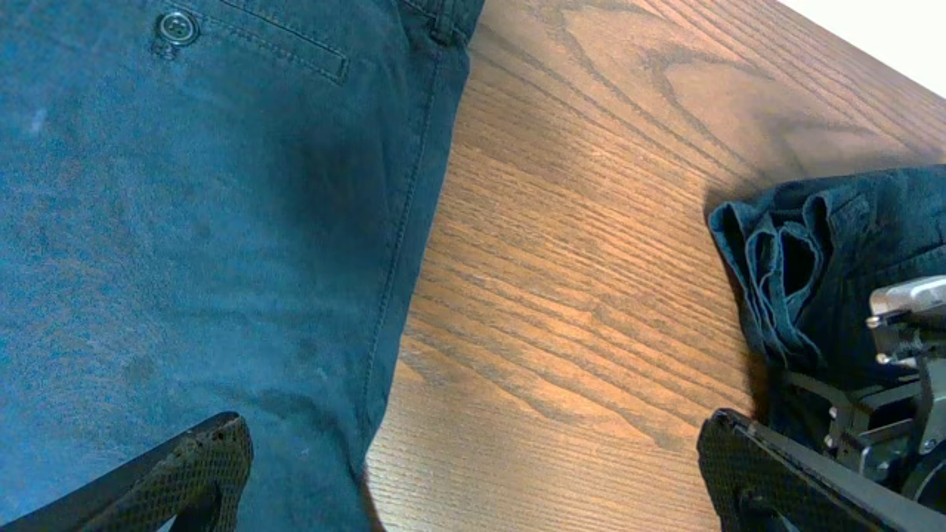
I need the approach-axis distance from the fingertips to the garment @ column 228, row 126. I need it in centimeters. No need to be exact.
14 centimeters
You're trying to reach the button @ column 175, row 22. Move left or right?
left
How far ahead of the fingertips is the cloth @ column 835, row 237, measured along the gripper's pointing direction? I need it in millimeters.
226 millimeters
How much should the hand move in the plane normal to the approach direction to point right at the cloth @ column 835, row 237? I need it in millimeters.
241 millimeters right / 51 millimeters down
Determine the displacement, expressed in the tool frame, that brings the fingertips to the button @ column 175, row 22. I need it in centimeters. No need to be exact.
13 centimeters left / 8 centimeters up / 15 centimeters forward
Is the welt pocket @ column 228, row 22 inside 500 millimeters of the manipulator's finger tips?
yes
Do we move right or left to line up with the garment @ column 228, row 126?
left
